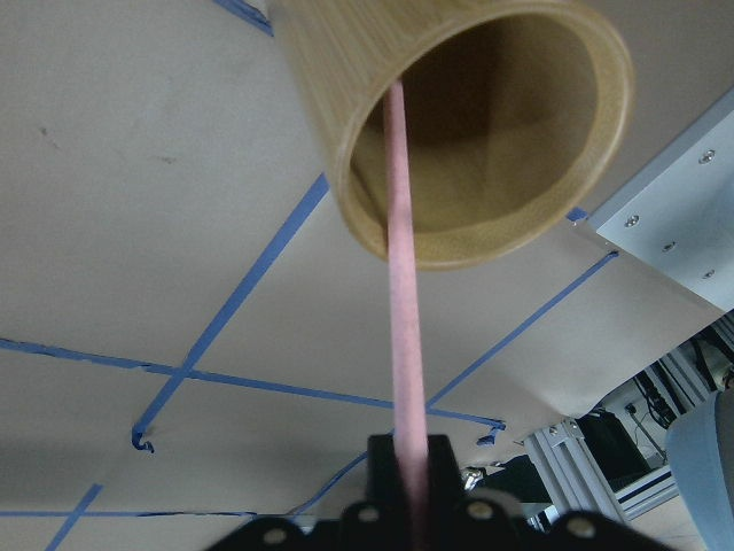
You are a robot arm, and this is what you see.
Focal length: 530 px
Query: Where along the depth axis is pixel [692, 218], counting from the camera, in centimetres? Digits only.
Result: 39.6
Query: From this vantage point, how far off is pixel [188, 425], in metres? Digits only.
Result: 0.436
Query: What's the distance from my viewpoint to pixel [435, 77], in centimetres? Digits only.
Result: 21.3
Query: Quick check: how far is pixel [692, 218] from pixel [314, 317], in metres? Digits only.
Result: 0.290
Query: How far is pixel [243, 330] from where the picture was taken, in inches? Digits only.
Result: 14.4
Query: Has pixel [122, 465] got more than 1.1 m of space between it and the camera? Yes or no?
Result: no
